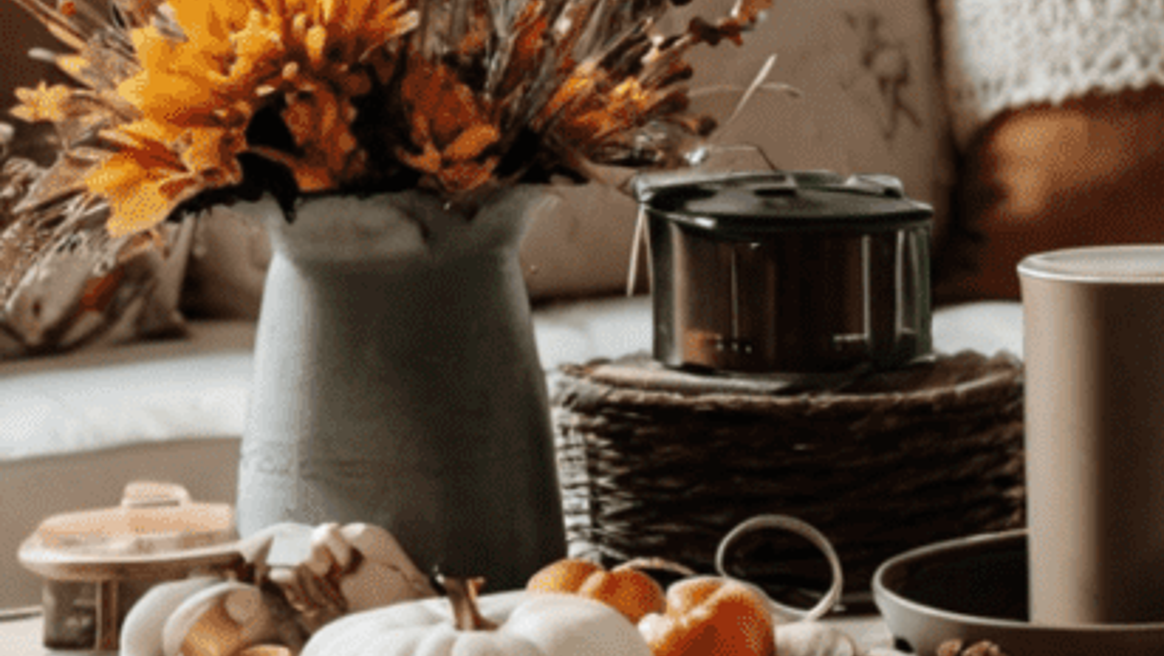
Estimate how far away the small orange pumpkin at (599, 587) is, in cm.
118.2
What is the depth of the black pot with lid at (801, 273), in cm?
137.4
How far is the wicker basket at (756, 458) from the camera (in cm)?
136.9
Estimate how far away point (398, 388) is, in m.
1.302
